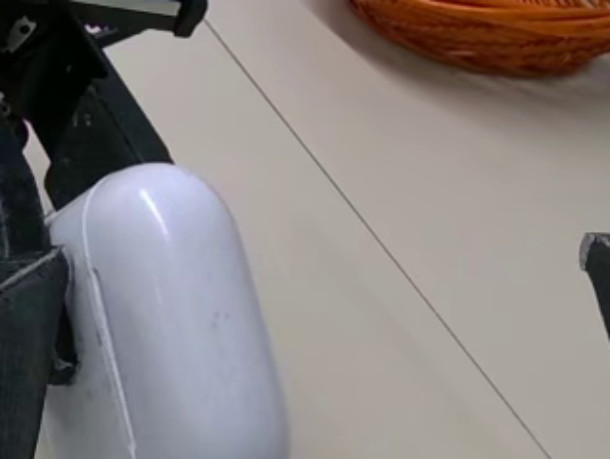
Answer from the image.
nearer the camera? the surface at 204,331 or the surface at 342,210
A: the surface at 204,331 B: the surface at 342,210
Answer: A
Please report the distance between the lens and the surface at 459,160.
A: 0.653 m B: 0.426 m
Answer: B
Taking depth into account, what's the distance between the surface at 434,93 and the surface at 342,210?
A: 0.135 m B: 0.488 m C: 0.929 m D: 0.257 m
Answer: A
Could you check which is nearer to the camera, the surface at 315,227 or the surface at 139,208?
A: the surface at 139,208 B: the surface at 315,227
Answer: A
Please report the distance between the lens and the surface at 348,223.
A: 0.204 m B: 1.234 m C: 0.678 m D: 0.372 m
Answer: D
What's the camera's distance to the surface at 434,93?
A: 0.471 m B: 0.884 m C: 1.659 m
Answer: A
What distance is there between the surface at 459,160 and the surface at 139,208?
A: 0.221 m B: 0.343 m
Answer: B
